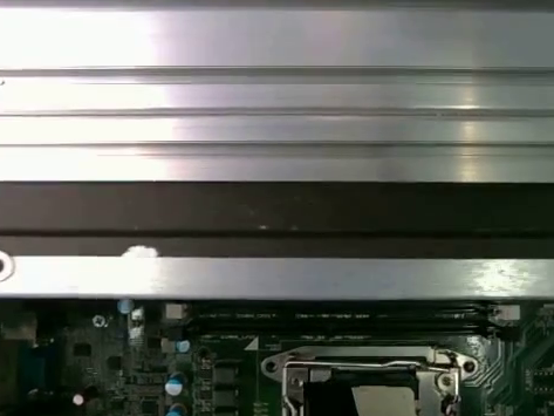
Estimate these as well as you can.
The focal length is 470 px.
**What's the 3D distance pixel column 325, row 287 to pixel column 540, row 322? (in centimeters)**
Approximately 19.0 centimeters.

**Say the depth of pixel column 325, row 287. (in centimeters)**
Approximately 7.2 centimeters.

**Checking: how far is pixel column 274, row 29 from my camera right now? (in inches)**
Approximately 9.9 inches.

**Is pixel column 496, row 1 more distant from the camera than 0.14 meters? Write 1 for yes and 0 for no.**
1

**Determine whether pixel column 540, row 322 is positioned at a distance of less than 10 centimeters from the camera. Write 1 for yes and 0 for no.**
0

